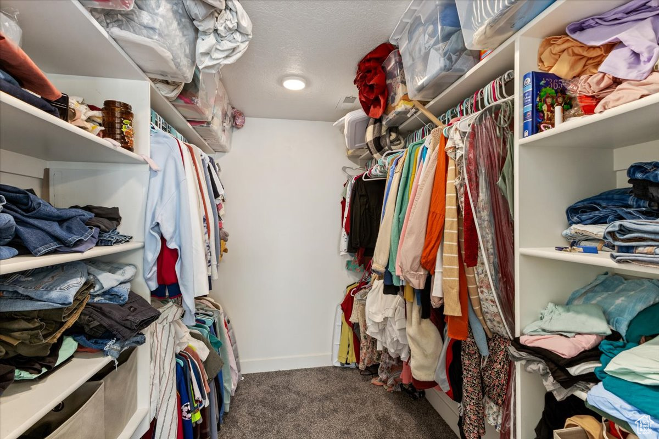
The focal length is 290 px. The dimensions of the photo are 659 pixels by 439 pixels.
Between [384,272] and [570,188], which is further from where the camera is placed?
[384,272]

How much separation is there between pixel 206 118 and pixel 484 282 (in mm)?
1665

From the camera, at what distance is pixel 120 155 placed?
104 cm

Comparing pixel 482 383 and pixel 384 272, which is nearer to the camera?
pixel 482 383

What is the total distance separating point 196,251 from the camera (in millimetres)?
1203

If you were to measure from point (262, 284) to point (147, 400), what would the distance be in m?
1.51

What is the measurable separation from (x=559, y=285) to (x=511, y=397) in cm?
45

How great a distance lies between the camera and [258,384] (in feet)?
7.80

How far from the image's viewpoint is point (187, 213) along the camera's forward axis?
1197 mm

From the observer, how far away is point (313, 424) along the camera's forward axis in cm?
189

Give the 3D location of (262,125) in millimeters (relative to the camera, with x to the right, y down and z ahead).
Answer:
(-617, -864, 2646)

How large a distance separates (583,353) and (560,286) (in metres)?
0.27

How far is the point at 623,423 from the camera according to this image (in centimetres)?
65

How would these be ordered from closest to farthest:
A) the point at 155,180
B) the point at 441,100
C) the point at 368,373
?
the point at 155,180
the point at 441,100
the point at 368,373

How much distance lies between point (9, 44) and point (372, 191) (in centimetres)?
199

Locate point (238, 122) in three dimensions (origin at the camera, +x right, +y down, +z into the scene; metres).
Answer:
(-0.80, -0.85, 2.52)

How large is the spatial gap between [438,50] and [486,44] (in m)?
0.24

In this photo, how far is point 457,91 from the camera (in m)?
1.38

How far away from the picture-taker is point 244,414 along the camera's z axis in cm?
200

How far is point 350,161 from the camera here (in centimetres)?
282

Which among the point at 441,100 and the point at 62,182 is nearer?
the point at 62,182

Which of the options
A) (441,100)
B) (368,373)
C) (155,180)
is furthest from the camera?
(368,373)

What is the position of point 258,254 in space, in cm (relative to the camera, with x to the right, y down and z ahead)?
(-65, 32, 264)
